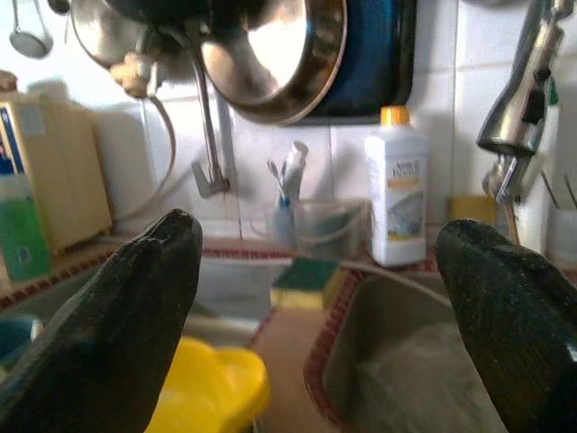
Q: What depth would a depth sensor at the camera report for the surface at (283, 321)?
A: 42.0 centimeters
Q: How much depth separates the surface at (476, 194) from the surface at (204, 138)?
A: 14.0 centimeters
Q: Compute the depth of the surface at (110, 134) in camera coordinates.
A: 77.5 centimeters
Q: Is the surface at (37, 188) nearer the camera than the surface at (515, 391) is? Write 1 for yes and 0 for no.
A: 0
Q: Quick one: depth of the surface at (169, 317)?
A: 7.8 centimeters
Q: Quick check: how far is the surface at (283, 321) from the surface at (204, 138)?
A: 41.7 centimeters
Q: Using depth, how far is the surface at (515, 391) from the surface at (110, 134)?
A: 84.9 centimeters
